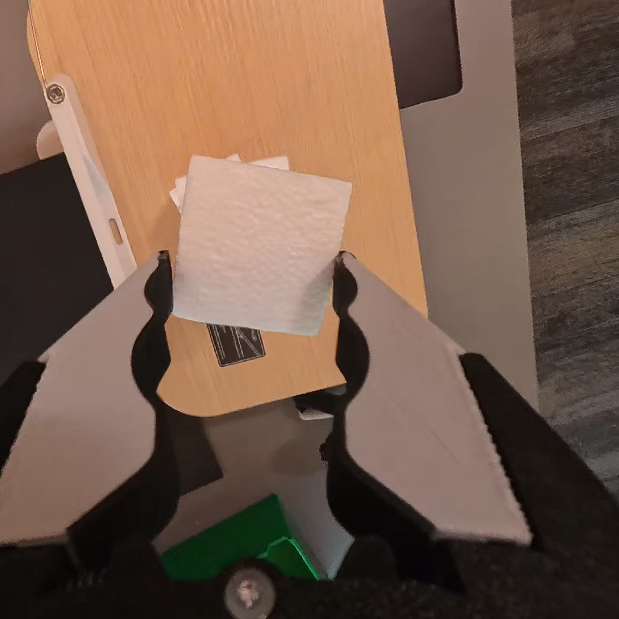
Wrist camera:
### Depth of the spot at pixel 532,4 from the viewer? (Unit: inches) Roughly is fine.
52 in

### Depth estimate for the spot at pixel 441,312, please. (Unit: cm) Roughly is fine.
61 cm

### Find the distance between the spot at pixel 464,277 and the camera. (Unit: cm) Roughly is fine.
61 cm

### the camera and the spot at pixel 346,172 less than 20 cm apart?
no

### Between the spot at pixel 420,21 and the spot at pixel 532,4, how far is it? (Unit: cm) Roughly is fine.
107 cm

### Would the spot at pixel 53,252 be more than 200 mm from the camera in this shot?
yes

